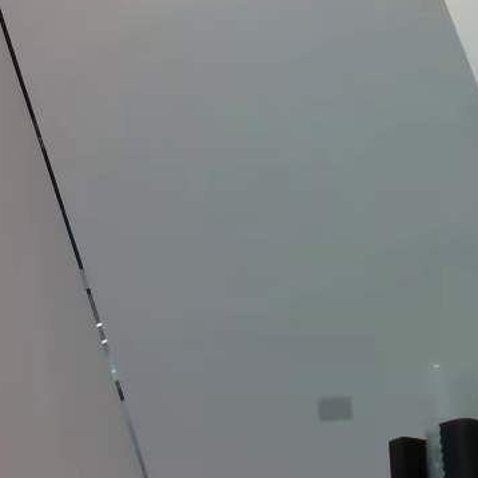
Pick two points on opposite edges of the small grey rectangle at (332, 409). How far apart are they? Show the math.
Real size ~ 2.9 cm
Edges: (318, 409), (351, 409)
Size in pixels = 351 - 318 = 33 px
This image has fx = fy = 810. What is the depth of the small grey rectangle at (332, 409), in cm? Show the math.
Distance from the camera = focal length * real size / size in pixels = 810 * 2.9 / 33 = 71.2 cm
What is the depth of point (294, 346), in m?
0.703
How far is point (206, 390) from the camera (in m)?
0.731
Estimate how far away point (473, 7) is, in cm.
250.6
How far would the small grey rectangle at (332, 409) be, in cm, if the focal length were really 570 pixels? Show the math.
Distance from the camera = focal length * real size / size in pixels = 570 * 2.9 / 33 = 50.1 cm
